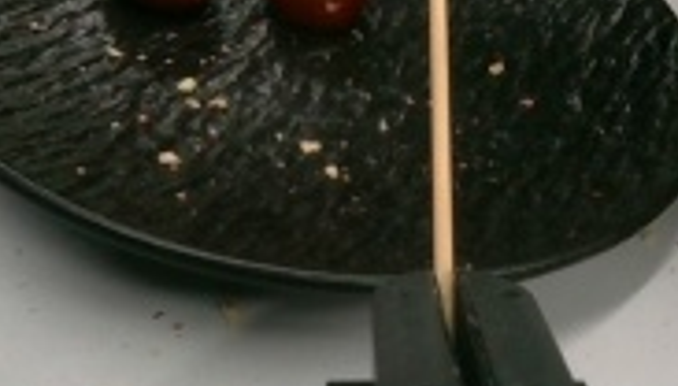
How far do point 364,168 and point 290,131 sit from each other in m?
0.021

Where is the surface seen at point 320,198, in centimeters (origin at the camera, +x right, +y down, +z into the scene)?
(-0.4, 0.2, 17.3)

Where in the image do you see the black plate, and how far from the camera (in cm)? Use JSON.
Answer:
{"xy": [38, 165], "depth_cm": 15.5}

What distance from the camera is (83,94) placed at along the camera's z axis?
0.609 ft

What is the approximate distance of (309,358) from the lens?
15.8cm

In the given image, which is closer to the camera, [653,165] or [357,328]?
[357,328]

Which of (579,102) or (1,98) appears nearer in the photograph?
(1,98)

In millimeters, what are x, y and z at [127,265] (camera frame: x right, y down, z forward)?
(-44, 15, 169)

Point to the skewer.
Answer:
[439, 72]

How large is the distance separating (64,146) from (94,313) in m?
0.034

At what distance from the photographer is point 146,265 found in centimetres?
17.0

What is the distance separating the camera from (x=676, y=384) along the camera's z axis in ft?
0.548

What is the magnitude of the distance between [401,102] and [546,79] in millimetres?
44

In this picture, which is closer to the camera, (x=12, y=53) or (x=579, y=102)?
(x=12, y=53)

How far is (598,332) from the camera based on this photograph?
175 mm

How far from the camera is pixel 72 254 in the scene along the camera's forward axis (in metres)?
0.169

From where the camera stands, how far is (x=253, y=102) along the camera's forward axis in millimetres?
200

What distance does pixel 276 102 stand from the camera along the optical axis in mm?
201

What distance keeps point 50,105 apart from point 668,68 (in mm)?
159
